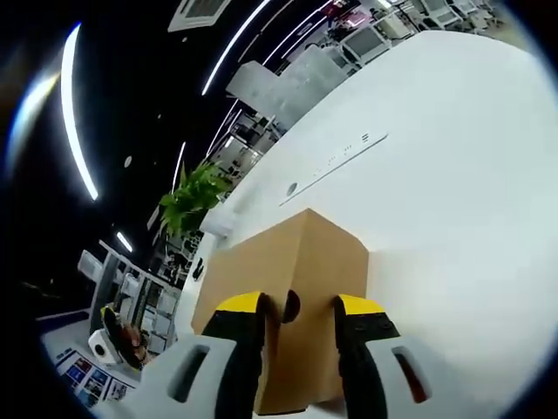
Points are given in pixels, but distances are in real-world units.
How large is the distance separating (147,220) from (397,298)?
5881mm

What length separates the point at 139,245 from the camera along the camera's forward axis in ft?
12.87

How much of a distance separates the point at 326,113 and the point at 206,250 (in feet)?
3.43

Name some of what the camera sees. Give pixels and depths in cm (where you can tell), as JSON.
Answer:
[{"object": "table", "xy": [453, 174]}, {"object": "green plant", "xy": [195, 196], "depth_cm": 64.9}, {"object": "box", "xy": [296, 253], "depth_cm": 11.4}]

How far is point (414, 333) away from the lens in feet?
0.32

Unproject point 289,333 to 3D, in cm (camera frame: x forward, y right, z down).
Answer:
(8.8, -0.1, 6.8)

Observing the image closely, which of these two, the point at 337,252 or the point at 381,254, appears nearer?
the point at 337,252

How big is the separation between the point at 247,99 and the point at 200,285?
17.318ft

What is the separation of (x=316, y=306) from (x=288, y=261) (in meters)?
0.04

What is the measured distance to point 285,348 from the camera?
3.22 inches

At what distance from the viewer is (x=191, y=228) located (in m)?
0.67

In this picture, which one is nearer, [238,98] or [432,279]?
[432,279]

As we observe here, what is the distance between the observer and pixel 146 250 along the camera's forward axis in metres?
4.13

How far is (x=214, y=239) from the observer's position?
39.54 inches

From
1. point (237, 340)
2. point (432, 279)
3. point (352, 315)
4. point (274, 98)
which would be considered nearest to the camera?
point (237, 340)

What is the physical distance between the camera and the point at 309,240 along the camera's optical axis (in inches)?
4.91

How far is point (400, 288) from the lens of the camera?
0.437 feet

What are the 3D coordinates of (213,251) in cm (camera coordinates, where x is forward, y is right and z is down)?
(85.9, -40.2, 19.8)
